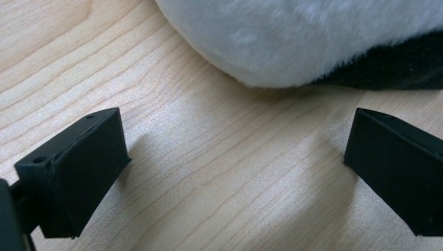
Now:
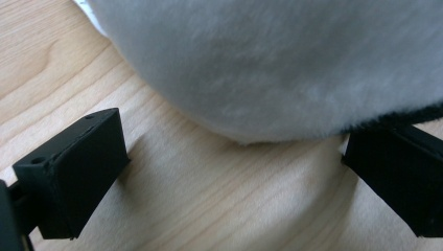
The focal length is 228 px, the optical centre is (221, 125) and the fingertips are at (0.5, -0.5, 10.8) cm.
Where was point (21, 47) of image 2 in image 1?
[65, 0]
